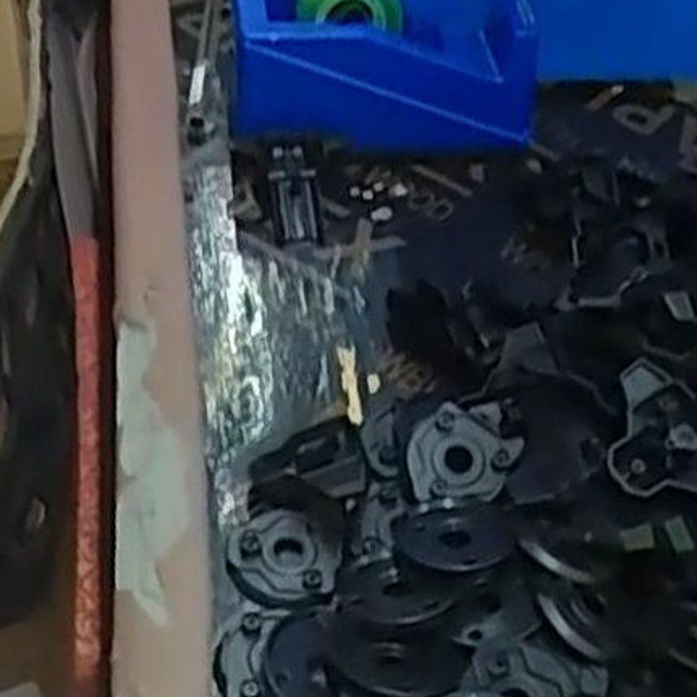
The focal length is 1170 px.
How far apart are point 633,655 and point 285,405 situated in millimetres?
169

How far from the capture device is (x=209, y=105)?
0.592 meters

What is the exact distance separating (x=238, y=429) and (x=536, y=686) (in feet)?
0.537

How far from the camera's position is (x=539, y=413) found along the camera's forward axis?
43.5 centimetres

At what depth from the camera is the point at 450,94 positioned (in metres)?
0.559

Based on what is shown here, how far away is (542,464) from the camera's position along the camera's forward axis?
416 mm

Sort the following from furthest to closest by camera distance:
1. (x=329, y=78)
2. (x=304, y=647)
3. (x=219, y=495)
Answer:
(x=329, y=78) > (x=219, y=495) > (x=304, y=647)

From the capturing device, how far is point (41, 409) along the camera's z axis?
55.6 cm

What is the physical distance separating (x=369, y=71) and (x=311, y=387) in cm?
16.1

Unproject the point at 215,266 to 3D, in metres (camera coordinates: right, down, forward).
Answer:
(-0.059, -0.037, 0.528)

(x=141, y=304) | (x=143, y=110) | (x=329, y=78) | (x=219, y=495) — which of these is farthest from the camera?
(x=143, y=110)

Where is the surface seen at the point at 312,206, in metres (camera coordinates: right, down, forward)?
(-0.016, -0.066, 0.549)

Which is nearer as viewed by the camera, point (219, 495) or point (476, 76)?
point (219, 495)

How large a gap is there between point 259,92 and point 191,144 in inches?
2.28

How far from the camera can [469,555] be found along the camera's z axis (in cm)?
40.4

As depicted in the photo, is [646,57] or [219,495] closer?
[219,495]

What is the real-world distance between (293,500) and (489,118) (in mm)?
234

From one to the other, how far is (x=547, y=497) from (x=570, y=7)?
28.6 cm

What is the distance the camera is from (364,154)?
1.860 ft

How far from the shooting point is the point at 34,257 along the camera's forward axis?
0.540m

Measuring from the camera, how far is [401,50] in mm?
543

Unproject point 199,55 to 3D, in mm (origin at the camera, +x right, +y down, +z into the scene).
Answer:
(-76, -149, 608)
